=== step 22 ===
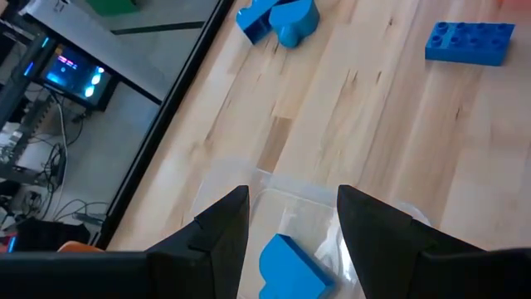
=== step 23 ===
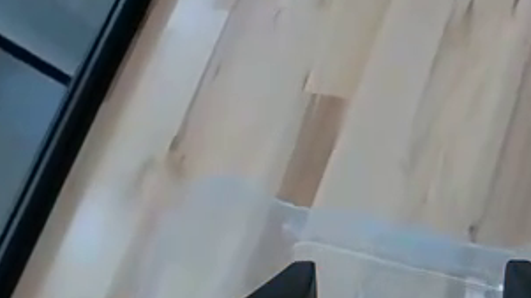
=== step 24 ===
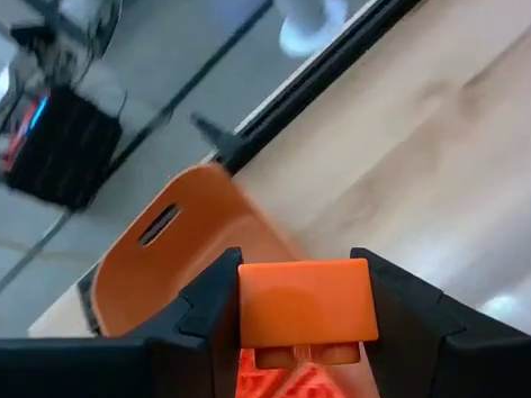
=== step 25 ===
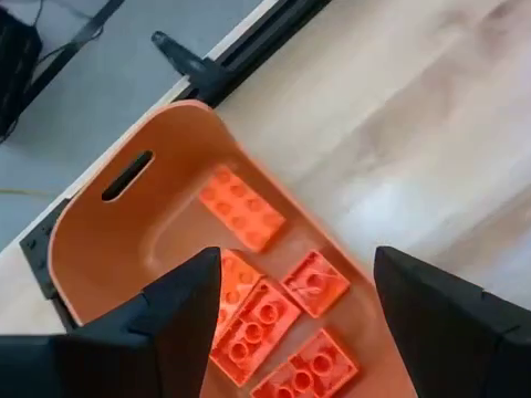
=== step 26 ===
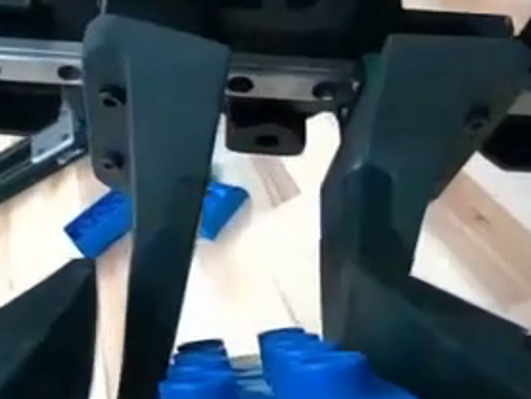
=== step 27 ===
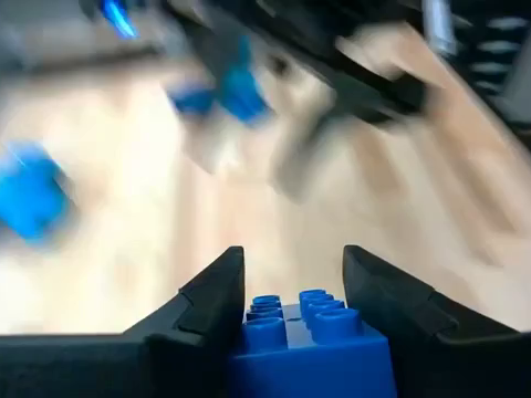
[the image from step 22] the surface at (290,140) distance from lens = 32.8 centimeters
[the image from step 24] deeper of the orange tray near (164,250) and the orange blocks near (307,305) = The orange tray
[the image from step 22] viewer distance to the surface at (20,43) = 240.6 centimeters
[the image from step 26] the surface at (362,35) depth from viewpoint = 14.6 centimeters
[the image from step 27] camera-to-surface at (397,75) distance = 21.9 centimeters
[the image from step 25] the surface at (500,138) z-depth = 23.0 centimeters
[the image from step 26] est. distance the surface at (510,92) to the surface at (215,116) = 6.1 centimeters
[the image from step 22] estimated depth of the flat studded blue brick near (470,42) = 25.0 centimeters
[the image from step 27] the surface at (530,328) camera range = 28.0 centimeters
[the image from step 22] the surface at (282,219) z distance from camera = 29.5 centimeters
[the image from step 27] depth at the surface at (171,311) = 6.7 centimeters
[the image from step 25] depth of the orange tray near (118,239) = 26.6 centimeters
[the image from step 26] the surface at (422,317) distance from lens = 8.6 centimeters
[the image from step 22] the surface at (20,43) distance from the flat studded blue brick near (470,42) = 336.2 centimeters
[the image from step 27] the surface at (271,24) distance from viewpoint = 20.3 centimeters
